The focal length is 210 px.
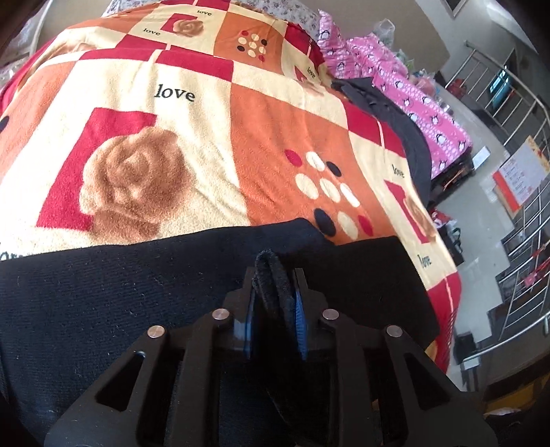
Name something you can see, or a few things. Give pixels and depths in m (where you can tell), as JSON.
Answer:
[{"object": "dark grey garment", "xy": [398, 123], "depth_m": 0.643}, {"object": "dark navy pants", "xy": [103, 292], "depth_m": 0.076}, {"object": "red-and-white board", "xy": [518, 178]}, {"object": "patterned blanket", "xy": [192, 131], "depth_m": 0.204}, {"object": "pink penguin-print cloth", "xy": [412, 89], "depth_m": 0.750}, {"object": "steel railing", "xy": [515, 241]}]

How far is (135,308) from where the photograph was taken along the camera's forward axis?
8.1 centimetres

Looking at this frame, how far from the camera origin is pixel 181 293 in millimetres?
97

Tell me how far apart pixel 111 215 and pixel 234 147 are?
149 mm

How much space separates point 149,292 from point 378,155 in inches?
19.43

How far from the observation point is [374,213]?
11.37 inches

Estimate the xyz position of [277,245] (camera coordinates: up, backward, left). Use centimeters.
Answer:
(-1.4, -14.6, -0.4)

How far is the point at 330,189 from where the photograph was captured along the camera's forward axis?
26.4 centimetres

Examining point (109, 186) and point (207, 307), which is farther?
point (109, 186)

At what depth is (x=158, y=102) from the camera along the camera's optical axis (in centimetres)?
19.5

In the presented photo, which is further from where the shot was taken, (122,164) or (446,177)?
(446,177)

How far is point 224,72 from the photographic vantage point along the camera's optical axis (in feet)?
0.836

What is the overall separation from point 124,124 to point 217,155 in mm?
112

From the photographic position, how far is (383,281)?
0.488ft

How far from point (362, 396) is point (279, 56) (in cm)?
86.8

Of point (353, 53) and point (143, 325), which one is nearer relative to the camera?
point (143, 325)

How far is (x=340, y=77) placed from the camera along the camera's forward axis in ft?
2.885

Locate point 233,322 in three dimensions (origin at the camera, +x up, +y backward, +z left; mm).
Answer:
(-37, -74, 15)
